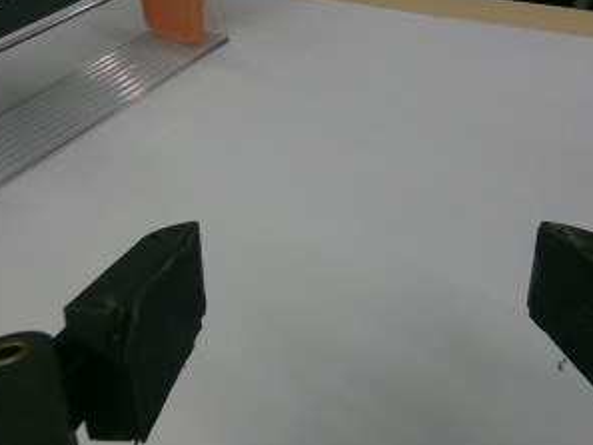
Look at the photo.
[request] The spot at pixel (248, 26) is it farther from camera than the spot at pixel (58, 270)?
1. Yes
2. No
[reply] 1.
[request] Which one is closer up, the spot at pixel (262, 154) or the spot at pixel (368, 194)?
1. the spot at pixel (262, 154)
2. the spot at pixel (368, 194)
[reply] 2.
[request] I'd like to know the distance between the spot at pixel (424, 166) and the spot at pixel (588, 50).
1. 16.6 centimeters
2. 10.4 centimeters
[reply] 1.
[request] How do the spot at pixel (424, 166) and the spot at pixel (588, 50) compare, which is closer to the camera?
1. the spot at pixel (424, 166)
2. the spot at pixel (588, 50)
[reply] 1.
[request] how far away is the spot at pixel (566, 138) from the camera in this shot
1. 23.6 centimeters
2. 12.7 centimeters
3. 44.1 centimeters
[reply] 1.
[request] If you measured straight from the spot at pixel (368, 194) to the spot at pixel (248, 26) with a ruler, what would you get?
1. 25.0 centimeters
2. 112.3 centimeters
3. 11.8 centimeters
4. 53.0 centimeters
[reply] 1.
